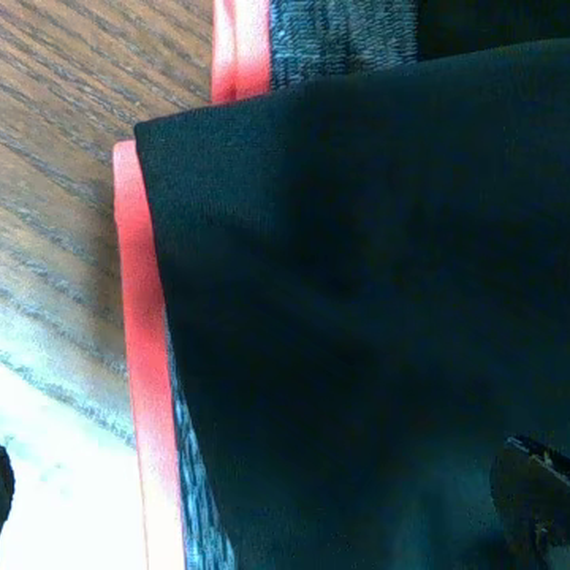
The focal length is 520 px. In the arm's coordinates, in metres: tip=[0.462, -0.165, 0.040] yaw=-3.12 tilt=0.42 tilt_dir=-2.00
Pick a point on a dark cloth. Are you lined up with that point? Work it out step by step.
Dark cloth: at (456, 230)
Where the gripper would land: (227, 414)
Error right in the image ≈ 0.061 m
Error up in the image ≈ 0.045 m
Image right, in the arm's axes = (cos(yaw), sin(yaw)) = (cos(-3.12), sin(-3.12)) = (-1.000, -0.022)
Image up, in the arm's axes = (-sin(yaw), cos(yaw)) = (0.022, -1.000)
Move = error right × image right + error up × image up = 0.061 × (-1.000, -0.022) + 0.045 × (0.022, -1.000) = (-0.060, -0.046) m
Goal = tip + move = (0.462, -0.165) + (-0.060, -0.046) = (0.402, -0.211) m
Distance to move = √((-0.060)² + (-0.046)²) = 0.076 m
Lined up (within 0.02 m)? 0.076 ≥ 0.02, so no
